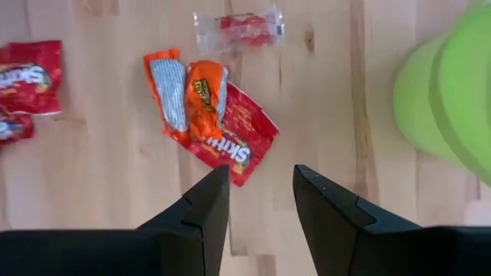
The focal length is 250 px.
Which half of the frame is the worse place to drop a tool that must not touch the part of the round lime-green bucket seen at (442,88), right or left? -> right
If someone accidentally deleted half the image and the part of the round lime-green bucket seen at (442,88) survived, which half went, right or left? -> left
